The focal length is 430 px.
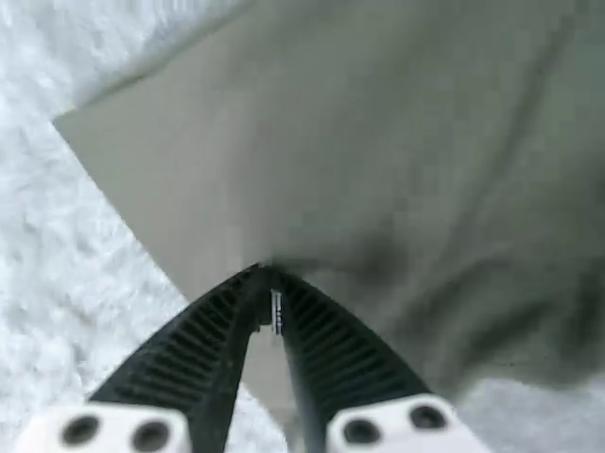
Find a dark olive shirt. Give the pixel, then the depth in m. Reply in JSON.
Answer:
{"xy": [425, 142], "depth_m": 0.135}

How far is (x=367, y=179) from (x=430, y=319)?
0.204 ft

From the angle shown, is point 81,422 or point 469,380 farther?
point 469,380

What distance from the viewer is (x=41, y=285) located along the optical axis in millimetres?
170

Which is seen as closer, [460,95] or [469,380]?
[460,95]

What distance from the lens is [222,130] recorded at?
138 mm

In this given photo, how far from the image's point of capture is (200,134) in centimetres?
13.9

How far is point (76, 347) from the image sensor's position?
0.182 meters

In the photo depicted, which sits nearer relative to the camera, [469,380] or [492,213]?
[492,213]

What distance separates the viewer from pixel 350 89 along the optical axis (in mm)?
130

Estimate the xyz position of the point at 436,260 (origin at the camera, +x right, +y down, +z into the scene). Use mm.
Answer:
(49, 14, 151)

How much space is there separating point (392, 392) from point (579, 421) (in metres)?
0.149

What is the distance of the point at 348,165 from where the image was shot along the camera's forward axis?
140 mm

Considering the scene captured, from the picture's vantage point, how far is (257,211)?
149 millimetres

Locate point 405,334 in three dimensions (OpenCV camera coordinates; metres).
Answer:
(0.042, 0.044, 0.167)

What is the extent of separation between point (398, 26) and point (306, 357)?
9.3 cm

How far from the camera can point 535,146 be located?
133 millimetres

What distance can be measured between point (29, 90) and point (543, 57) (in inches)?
6.20
